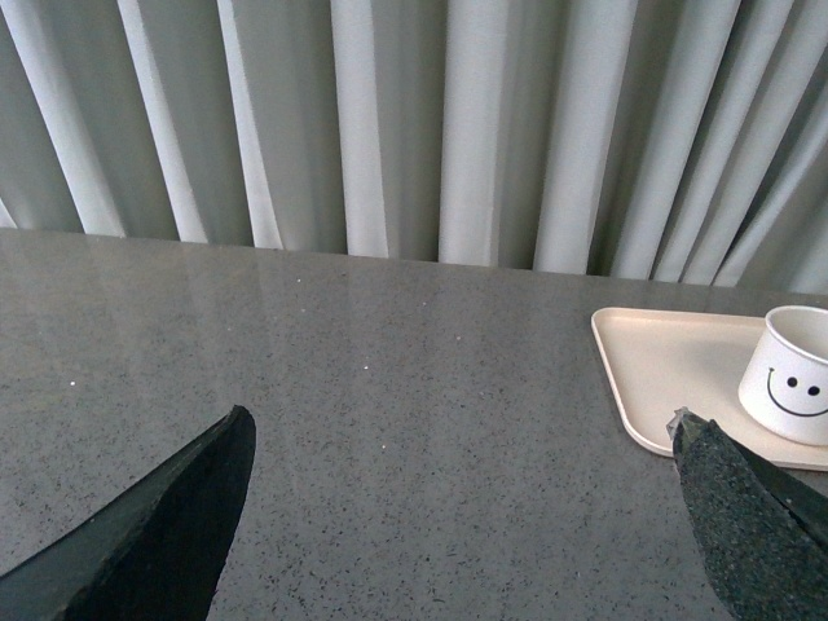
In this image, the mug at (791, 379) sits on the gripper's right.
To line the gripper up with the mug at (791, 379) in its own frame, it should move 290 mm to the right and 174 mm down.
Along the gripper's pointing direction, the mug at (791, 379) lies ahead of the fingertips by 247 mm.
